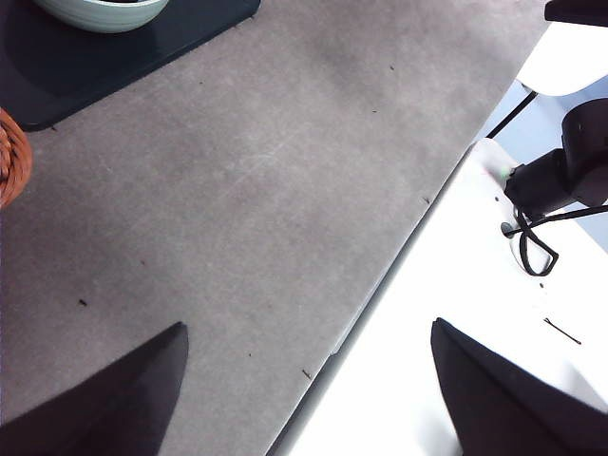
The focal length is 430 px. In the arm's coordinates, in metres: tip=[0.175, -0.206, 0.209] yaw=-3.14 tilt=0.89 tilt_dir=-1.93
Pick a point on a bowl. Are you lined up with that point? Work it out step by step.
Bowl: at (100, 14)
Where the gripper would land if lowered straight down: (195, 394)
Error right in the image ~ -0.102 m
Error up in the image ~ 0.233 m
Image right, in the arm's axes = (cos(yaw), sin(yaw)) = (cos(-3.14), sin(-3.14)) = (-1.000, -0.002)
Image up, in the arm's axes = (-sin(yaw), cos(yaw)) = (0.002, -1.000)
Move = error right * image right + error up * image up = -0.102 * (-1.000, -0.002) + 0.233 * (0.002, -1.000) = (0.102, -0.233) m
Target = tip + move = (0.175, -0.206) + (0.102, -0.233) = (0.277, -0.439) m
Length of the move = sqrt(0.102**2 + (-0.233)**2) = 0.254 m
Lined up (within 0.02 m)? 0.254 >= 0.02, so no
